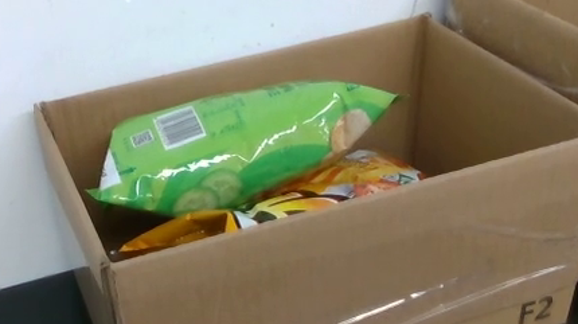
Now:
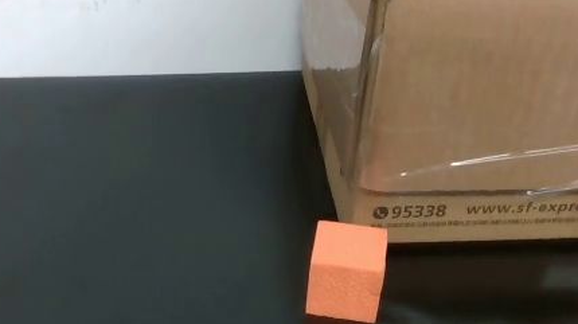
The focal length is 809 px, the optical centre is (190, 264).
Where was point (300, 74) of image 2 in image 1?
[73, 275]
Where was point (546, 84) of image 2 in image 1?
[267, 298]
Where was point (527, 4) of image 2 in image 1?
[230, 249]
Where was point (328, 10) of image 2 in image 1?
[76, 245]
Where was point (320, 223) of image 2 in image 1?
out of view
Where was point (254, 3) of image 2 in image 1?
[13, 225]
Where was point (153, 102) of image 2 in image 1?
out of view
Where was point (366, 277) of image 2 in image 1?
out of view
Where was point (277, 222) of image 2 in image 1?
out of view
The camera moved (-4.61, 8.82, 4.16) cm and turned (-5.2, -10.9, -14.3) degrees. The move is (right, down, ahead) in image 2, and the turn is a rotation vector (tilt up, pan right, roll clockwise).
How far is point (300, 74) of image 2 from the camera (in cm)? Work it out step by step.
Match in image 1: (73, 275)
Lens distortion: small
With the camera's turn undone = (73, 275) rotated by (5.2, 10.9, 14.3) degrees = (236, 192)
Parallax in y = 192 - 74 = 118 px
Pixels from centre = 192 - 264 = -72 px
Depth = (focal length · move down - pixels from centre · move ahead) / parallax = (809 · 8.82 - (-72) · 4.16) / 118 = (7135.38 - (-299.52)) / 118 = 7434.9 / 118 = 63.0 cm
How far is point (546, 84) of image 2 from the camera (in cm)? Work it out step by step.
Match in image 1: (267, 298)
Lens distortion: small
With the camera's turn undone = (267, 298) rotated by (5.2, 10.9, 14.3) degrees = (423, 263)
Parallax in y = 263 - 84 = 179 px
Pixels from centre = 263 - 264 = -1 px
Depth = (focal length · move down - pixels from centre · move ahead) / parallax = (809 · 8.82 - (-1) · 4.16) / 179 = (7135.38 - (-4.16)) / 179 = 7139.54 / 179 = 39.9 cm
